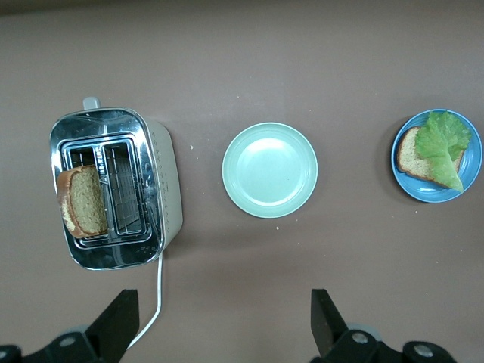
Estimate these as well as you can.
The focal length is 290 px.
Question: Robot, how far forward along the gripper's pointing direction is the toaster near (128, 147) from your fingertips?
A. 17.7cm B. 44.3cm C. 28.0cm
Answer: C.

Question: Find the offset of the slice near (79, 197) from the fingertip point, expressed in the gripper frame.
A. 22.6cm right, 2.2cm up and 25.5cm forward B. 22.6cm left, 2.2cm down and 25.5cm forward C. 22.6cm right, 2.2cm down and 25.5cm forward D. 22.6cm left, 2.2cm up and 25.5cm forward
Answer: D.

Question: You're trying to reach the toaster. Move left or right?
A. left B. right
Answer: A.

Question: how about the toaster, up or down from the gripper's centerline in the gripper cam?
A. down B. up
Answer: B.

